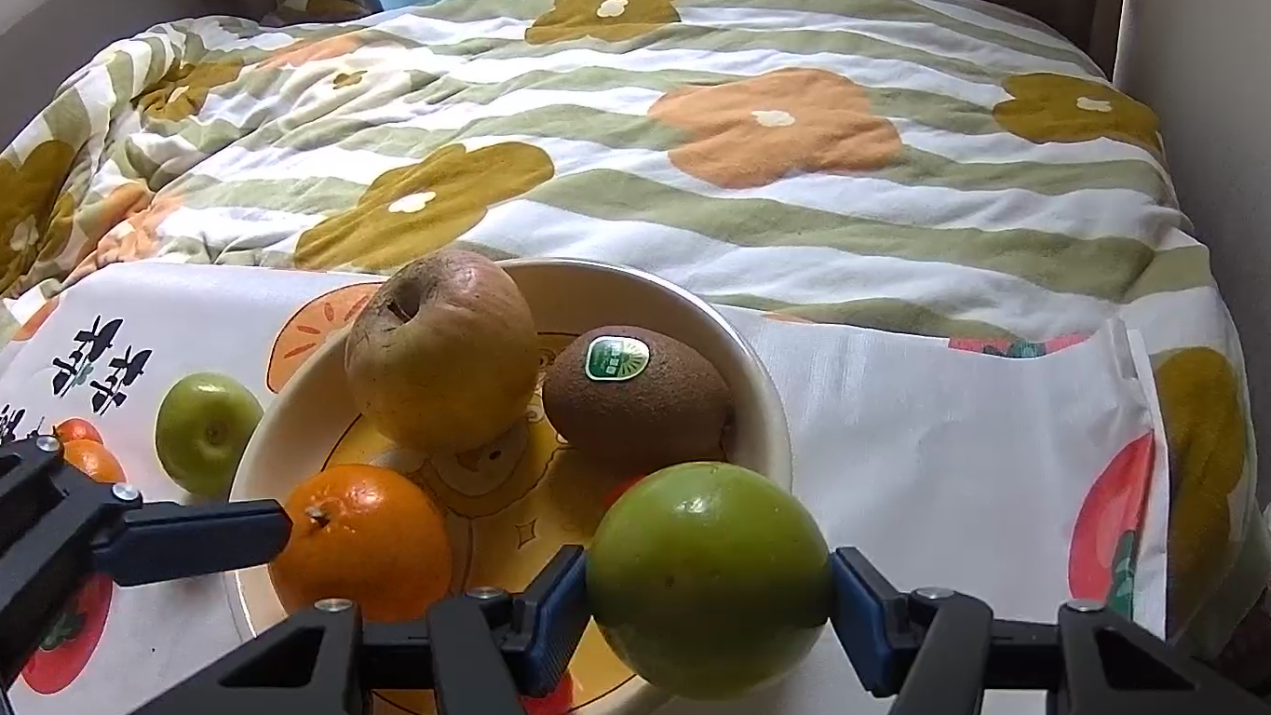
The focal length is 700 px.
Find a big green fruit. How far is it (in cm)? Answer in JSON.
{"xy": [708, 577], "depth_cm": 11.7}
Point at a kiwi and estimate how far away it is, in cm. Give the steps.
Location: (640, 392)
Edges: (541, 392), (736, 410)
Size in the image = √((736 − 541)² + (410 − 392)²) = 196 px
Real size ≈ 6.6 cm
Distance from the camera = focal length × real size / size in the image = 700 × 6.6 / 196 = 23.6 cm
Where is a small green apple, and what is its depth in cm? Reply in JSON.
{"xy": [206, 429], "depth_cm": 22.8}
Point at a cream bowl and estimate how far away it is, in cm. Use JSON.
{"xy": [770, 401], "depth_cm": 22.4}
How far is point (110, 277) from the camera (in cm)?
38.0
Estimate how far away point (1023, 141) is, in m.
0.697
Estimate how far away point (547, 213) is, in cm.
64.7
